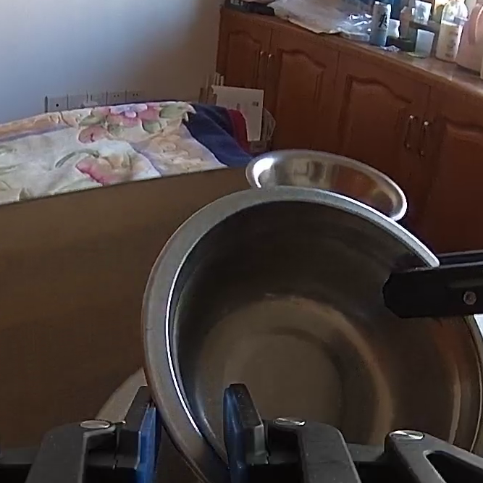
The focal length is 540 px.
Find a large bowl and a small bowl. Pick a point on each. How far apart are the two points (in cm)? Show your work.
Large bowl: at (262, 292), depth ~ 19.8 cm
Small bowl: at (278, 169), depth ~ 44.9 cm
Gap across the image ~ 10.6 cm
Depth gap = 44.9 - 19.8 = 25.1 cm
Straight-line distance = sqrt(gap across the image**2 + depth gap**2) = sqrt(10.6**2 + 25.1**2) = 27.2 cm
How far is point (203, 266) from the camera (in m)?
0.179
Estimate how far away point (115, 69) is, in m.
2.043
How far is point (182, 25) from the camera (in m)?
2.065
